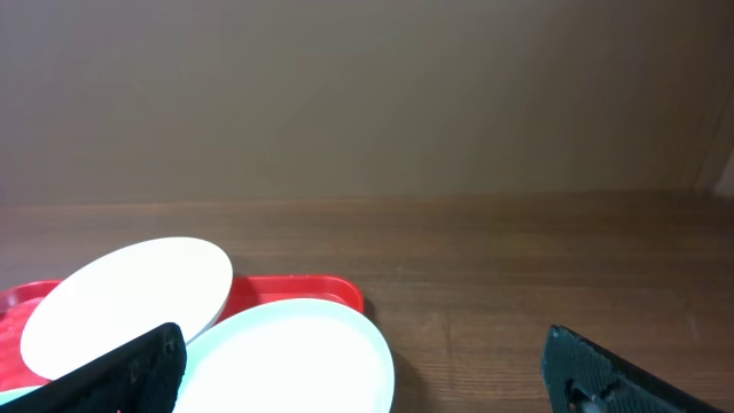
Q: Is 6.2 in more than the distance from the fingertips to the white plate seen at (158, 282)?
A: No
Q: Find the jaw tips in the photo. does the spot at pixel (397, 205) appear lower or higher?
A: Higher
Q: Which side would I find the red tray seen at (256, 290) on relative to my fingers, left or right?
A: Left
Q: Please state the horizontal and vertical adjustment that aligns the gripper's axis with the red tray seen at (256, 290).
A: 4.6 in to the left, then 7.1 in down
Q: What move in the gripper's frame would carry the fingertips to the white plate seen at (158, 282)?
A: 9.0 in to the left, then 7.0 in down, then 10.3 in forward
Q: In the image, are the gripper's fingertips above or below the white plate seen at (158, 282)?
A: Below
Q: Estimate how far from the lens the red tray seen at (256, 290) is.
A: 15.9 in
